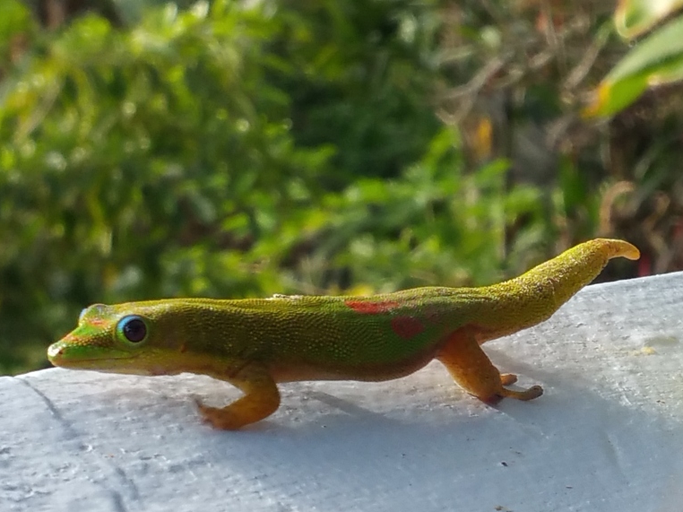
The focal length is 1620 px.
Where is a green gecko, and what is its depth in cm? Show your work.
Position in the image: (328, 335)
Endpoints: (53, 363), (635, 257)
Apparent size = √((635 − 53)² + (363 − 257)²) = 592 px
True size ≈ 9.3 cm
Depth = focal length × true size ÷ apparent size = 1620 × 9.3 ÷ 592 = 25.4 cm
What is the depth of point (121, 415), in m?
0.247
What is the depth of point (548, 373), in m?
0.277
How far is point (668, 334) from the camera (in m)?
0.293
